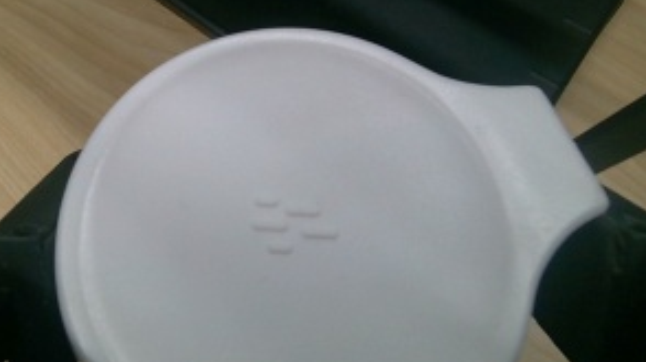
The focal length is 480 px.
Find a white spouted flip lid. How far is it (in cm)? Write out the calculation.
Pixel: (328, 200)
Edge pixels: (62, 211), (600, 211)
Span in the image = 600 − 62 = 538 px
Real span ≈ 7.9 cm
Depth = focal length × real span / span in the image = 480 × 7.9 / 538 = 7.0 cm
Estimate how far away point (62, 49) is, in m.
0.269
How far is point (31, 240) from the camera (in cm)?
6.6
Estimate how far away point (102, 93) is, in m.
0.257
